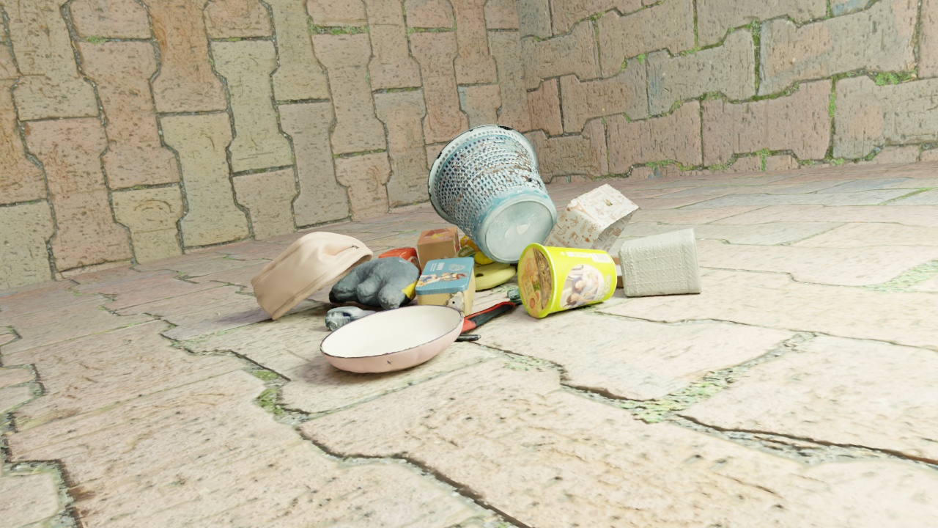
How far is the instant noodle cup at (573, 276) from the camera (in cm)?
102.1
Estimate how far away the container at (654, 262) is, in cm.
105.2
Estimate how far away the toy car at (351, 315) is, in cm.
110.6
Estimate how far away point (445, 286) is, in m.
1.097
